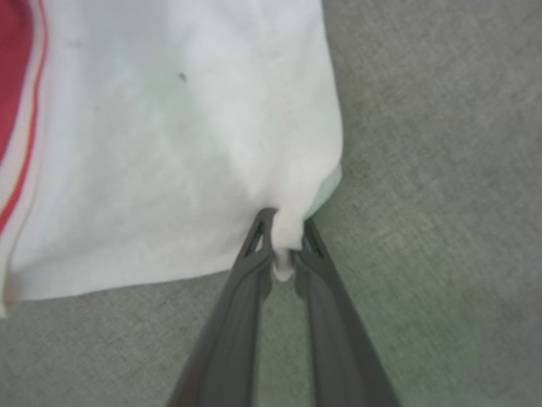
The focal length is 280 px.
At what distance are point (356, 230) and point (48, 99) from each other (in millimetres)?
103

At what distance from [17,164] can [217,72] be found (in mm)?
68

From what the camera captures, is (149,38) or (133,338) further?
(133,338)

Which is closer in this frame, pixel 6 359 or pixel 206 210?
pixel 206 210

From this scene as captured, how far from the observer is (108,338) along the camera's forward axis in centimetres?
10.7

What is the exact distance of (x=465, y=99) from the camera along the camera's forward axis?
0.083 meters

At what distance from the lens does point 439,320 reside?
0.097m

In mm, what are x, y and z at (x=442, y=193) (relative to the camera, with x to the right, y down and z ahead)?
(57, -3, 88)

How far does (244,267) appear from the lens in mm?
74

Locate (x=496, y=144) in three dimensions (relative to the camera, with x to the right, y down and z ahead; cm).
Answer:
(7.4, -1.9, 8.5)

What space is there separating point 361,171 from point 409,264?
0.037m

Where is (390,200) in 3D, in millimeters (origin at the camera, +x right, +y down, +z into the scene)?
(40, -1, 89)

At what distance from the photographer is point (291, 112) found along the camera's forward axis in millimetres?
84

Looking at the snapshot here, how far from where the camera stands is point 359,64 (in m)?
0.082

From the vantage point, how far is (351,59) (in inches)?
3.22

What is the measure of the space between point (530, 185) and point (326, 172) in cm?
7.1

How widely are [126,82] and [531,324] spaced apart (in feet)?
0.542

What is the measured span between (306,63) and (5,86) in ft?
0.301

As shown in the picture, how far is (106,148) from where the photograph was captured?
3.34 inches

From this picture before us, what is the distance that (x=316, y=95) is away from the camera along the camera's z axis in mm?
83

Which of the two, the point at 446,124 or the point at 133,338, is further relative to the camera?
the point at 133,338
